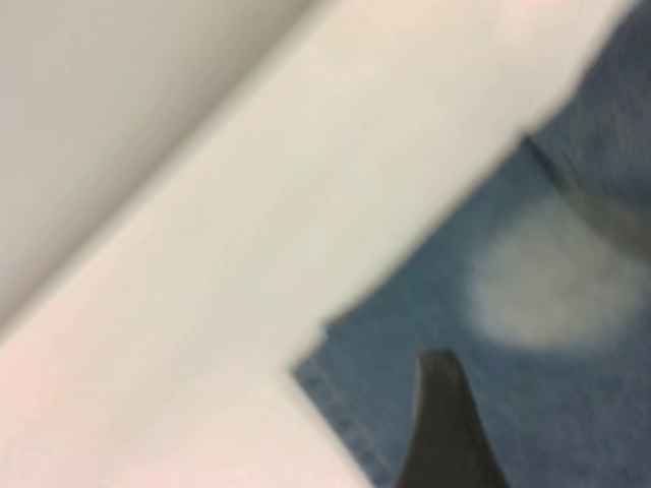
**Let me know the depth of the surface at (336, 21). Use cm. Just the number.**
38.9

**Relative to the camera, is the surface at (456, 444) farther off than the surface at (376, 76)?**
No.

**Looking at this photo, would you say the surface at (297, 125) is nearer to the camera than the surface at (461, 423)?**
No.

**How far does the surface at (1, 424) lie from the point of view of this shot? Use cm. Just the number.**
41.2

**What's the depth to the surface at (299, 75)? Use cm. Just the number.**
38.7

